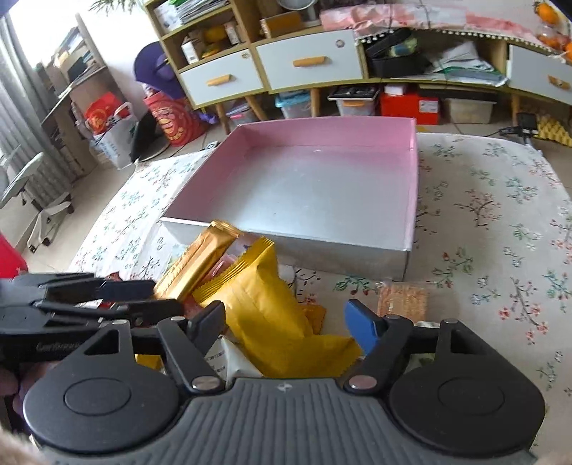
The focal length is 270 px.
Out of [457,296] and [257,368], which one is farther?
[457,296]

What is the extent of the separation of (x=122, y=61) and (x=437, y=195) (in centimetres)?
189.6

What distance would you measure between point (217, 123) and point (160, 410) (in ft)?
4.97

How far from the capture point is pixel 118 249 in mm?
365

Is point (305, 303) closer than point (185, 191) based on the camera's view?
Yes

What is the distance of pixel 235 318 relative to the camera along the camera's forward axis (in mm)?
160

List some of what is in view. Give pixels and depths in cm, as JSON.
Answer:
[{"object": "yellow packet", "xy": [271, 307], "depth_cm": 15.5}]

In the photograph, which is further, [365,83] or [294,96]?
[294,96]

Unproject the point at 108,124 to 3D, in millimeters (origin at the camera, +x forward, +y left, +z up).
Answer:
(1262, 1079, 736)

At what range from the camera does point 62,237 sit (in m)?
1.30

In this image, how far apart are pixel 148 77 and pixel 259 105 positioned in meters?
0.59

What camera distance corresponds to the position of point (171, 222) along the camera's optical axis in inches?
10.75

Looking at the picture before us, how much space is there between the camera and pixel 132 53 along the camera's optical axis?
1123 millimetres

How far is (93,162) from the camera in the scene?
1.81m

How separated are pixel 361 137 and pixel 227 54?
88.3cm

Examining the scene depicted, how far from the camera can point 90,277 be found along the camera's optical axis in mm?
187

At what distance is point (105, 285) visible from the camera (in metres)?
0.18

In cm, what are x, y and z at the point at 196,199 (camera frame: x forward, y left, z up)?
(32.5, 11.1, 5.6)
